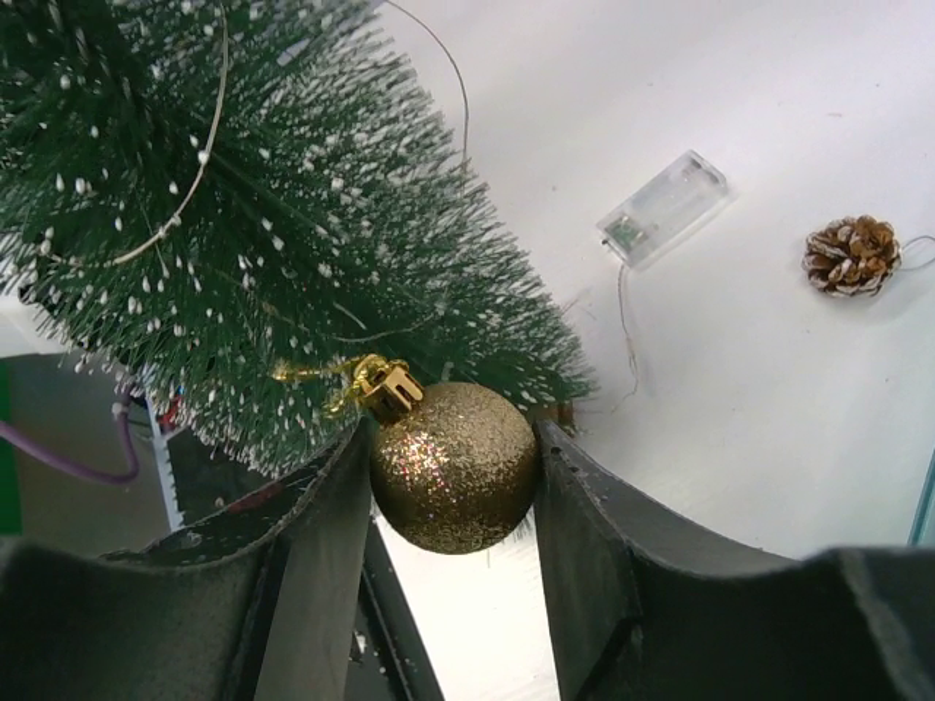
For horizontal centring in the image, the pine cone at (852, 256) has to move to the left.
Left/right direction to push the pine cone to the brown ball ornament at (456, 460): left.
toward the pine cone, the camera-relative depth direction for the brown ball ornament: farther
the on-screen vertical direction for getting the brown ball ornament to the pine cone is up
